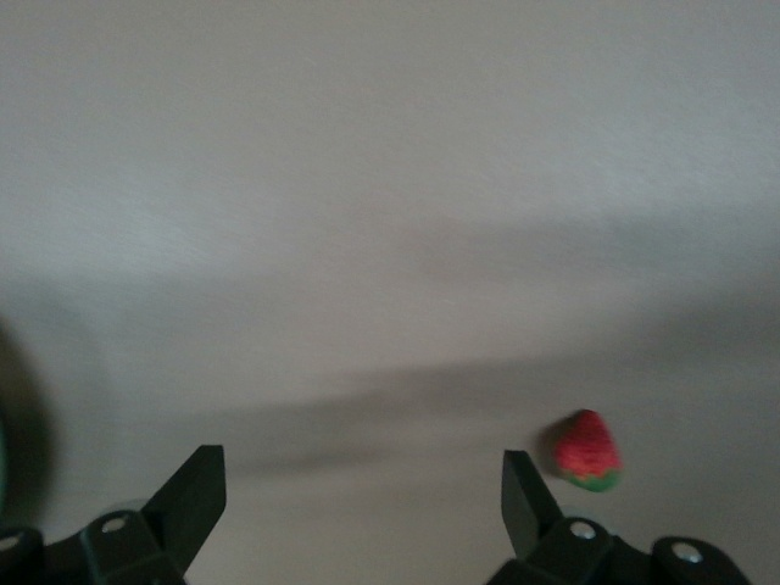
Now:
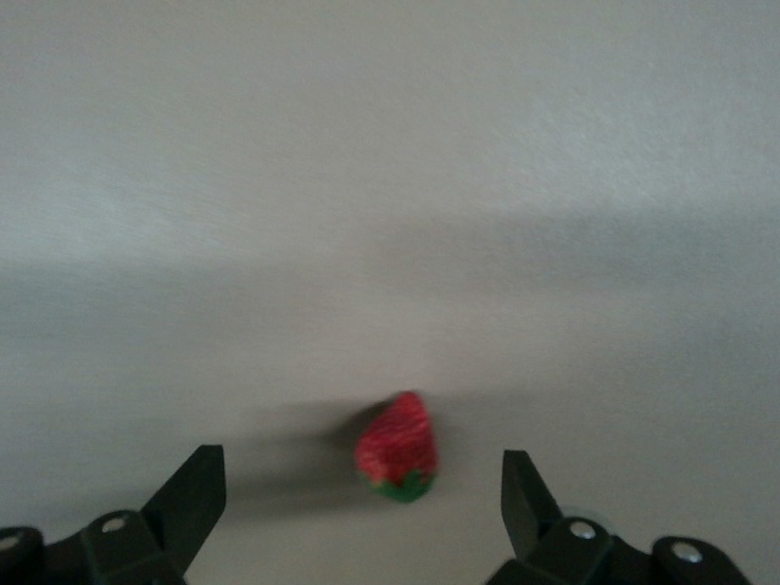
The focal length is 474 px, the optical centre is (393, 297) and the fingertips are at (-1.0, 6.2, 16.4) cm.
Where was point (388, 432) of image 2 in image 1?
[584, 439]
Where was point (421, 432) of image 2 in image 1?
[610, 439]
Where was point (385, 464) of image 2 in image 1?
[589, 464]
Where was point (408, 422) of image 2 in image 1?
[597, 432]
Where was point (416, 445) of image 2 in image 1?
[607, 450]
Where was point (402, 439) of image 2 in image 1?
[597, 445]
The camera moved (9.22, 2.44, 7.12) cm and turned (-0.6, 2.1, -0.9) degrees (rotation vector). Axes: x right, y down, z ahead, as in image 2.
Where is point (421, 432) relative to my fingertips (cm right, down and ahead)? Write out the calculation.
Match in image 1: (610, 439)
Lens distortion: small
With the camera's turn undone = (610, 439) rotated by (0.6, -2.1, 0.9) degrees = (587, 435)
Shift in x = 587 - 421 = 166 px
Pixels from centre = 587 - 393 = 194 px
Depth = (focal length * move right - pixels from centre * move ahead) / shift = (474 * 9.22 - 194 * 7.12) / 166 = (4370.28 - 1381.28) / 166 = 2989 / 166 = 18.0 cm
Right of the camera = (x - centre x) * depth / focal length = (421 - 393) * 18.0 / 474 = 1.1 cm
Down from the camera = (y - centre y) * depth / focal length = (432 - 297) * 18.0 / 474 = 5.1 cm
From the fingertips = (right, down, depth) - fingertips = (1.1, 5.1, 18.0) - (-1.0, 6.2, 16.4) = (2.1, -1.1, 1.6) cm
If I closed now, would that point be between the fingertips? no
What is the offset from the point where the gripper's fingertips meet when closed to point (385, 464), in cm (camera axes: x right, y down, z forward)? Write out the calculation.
Match in image 1: (589, 464)
Lens distortion: small
With the camera's turn undone = (589, 464) rotated by (0.6, -2.1, 0.9) degrees = (566, 459)
Shift in x = 566 - 385 = 181 px
Pixels from centre = 566 - 393 = 173 px
Depth = (focal length * move right - pixels from centre * move ahead) / shift = (474 * 9.22 - 173 * 7.12) / 181 = (4370.28 - 1231.76) / 181 = 3138.52 / 181 = 17.3 cm
Right of the camera = (x - centre x) * depth / focal length = (385 - 393) * 17.3 / 474 = -0.3 cm
Down from the camera = (y - centre y) * depth / focal length = (464 - 297) * 17.3 / 474 = 6.1 cm
From the fingertips = (right, down, depth) - fingertips = (-0.3, 6.1, 17.3) - (-1.0, 6.2, 16.4) = (0.7, -0.1, 0.9) cm
If I closed now, would that point be between the fingertips? maybe
